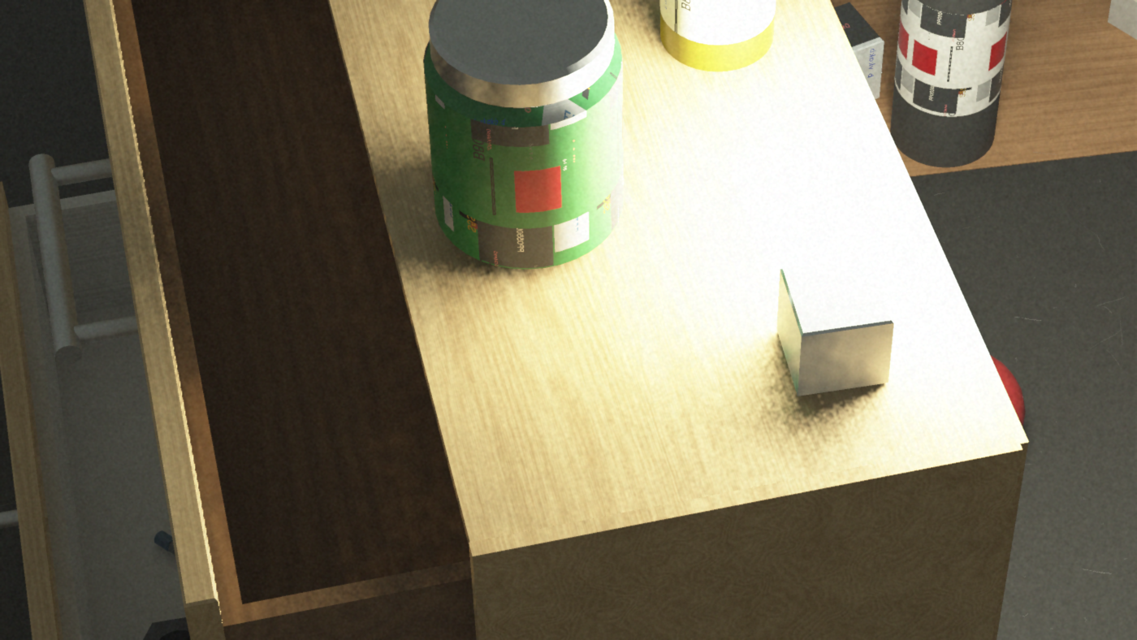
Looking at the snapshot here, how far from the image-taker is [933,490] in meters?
0.985

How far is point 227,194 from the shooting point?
1.226 m

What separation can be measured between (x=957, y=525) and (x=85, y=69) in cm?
78.9

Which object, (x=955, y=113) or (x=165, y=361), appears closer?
(x=165, y=361)

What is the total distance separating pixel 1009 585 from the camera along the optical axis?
1353 millimetres

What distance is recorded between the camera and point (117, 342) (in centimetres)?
146.2

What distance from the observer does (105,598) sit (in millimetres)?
1347

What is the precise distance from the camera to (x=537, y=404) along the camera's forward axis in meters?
0.999

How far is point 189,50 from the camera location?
1292 mm

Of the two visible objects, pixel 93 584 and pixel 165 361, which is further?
pixel 93 584

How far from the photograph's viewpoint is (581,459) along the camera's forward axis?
980 mm

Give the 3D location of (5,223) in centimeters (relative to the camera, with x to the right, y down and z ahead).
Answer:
(-28.7, -4.9, 138.7)

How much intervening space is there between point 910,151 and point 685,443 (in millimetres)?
607

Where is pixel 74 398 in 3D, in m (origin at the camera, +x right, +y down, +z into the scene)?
(-0.260, 0.041, 1.436)

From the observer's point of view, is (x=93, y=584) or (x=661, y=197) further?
(x=93, y=584)

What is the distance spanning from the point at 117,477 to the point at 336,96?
25.8 cm

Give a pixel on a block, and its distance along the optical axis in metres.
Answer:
(834, 326), 0.975 metres

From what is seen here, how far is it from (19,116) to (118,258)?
188mm
